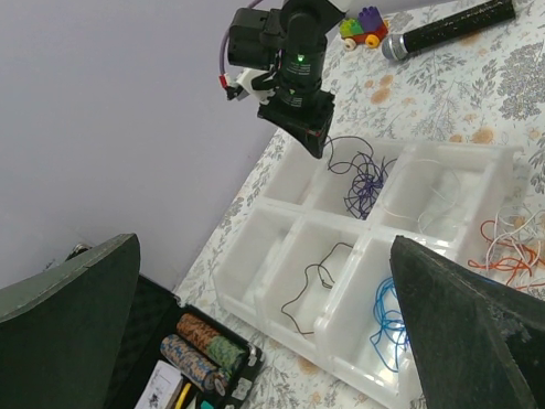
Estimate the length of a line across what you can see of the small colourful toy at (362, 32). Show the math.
Physical span ≈ 9.8 cm
Opposite edges: (344, 44), (382, 20)
Span in the image = √((382 − 344)² + (44 − 20)²) = 45 px
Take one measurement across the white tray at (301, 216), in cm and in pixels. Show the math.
Physical span ≈ 34.6 cm
Opposite edges: (305, 358), (406, 142)
Span in the image = √((406 − 305)² + (358 − 142)²) = 238 px
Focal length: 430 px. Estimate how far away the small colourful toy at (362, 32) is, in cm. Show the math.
Distance = focal length × physical span ÷ span in the image = 430 × 9.8 ÷ 45 = 93.6 cm
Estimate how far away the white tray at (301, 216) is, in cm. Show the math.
Distance = focal length × physical span ÷ span in the image = 430 × 34.6 ÷ 238 = 62.5 cm
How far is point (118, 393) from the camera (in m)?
0.735
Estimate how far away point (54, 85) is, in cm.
70.2
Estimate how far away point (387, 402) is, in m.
0.471
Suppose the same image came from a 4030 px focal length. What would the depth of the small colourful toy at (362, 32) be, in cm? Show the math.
Distance = focal length × physical span ÷ span in the image = 4030 × 9.8 ÷ 45 = 877.6 cm
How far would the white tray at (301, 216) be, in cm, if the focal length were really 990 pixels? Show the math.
Distance = focal length × physical span ÷ span in the image = 990 × 34.6 ÷ 238 = 143.9 cm
